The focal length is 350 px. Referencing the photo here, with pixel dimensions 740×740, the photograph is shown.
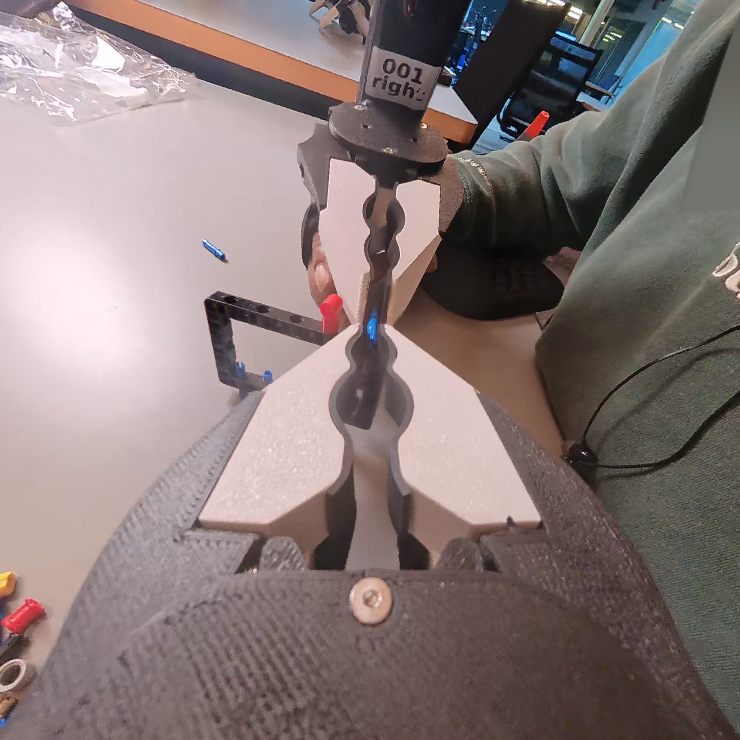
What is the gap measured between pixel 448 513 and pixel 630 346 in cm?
21.9

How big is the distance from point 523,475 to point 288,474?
49 millimetres

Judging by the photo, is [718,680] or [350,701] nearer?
[350,701]

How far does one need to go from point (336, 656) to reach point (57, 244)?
307 millimetres

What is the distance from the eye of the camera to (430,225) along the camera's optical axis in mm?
178

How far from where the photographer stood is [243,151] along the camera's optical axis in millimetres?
410

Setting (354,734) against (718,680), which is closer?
(354,734)

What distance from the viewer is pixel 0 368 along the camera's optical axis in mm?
176

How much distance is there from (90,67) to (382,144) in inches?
17.13

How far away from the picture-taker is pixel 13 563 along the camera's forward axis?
13.3 cm

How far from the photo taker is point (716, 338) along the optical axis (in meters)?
0.178

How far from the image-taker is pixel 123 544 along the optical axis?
62 mm

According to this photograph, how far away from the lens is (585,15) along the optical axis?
465.4 cm

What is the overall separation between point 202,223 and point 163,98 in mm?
283

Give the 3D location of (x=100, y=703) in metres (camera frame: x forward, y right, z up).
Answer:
(0.042, -0.031, -0.039)

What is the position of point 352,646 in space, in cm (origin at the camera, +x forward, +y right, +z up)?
(4.7, -0.2, -3.6)

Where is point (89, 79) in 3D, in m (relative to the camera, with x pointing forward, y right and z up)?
(0.385, -0.311, 0.324)

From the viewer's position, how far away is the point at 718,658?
157 millimetres

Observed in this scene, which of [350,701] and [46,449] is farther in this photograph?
[46,449]

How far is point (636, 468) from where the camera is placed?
0.199m

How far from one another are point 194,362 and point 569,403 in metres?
0.252
